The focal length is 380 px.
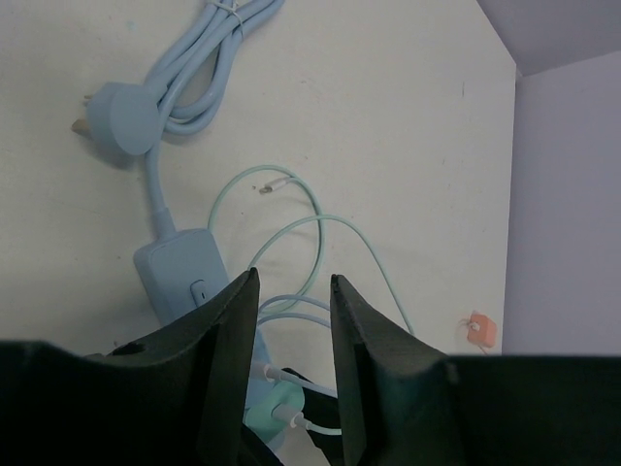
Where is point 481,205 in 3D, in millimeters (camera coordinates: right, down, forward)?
(284, -50, 622)

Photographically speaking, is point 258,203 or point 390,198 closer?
point 258,203

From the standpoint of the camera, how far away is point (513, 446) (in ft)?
0.097

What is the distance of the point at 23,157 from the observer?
0.621ft

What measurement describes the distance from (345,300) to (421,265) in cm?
39.3

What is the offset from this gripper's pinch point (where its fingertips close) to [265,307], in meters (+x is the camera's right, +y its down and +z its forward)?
(-0.029, 0.039, 0.152)

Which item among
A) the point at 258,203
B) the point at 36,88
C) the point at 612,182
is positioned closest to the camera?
the point at 36,88

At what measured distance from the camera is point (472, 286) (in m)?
0.596

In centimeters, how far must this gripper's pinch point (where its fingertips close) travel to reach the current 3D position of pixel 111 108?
12.7

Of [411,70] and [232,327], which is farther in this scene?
[411,70]

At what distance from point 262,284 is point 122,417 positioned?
0.251 metres

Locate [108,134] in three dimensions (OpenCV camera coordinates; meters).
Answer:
(-0.101, -0.051, 0.189)

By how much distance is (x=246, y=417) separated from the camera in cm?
20.6

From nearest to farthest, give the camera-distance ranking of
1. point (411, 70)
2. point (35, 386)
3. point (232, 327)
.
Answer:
point (35, 386) < point (232, 327) < point (411, 70)

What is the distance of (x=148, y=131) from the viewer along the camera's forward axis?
20.6 centimetres

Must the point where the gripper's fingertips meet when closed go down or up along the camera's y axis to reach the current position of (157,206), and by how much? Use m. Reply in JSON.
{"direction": "up", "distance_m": 0.035}

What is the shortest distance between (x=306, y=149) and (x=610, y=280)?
2.123ft

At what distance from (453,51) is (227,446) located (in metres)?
0.595

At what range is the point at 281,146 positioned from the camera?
31.2cm

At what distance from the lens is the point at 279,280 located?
31.2cm

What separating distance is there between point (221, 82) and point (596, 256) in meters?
0.741

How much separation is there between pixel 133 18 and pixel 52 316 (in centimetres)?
17.8

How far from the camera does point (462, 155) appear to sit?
564 millimetres

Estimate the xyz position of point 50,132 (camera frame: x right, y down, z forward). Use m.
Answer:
(-0.136, -0.054, 0.197)

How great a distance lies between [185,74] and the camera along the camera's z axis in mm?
223

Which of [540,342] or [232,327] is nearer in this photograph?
[232,327]

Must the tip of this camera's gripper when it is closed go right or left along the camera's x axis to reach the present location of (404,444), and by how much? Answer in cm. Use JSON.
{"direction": "right", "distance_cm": 1.9}
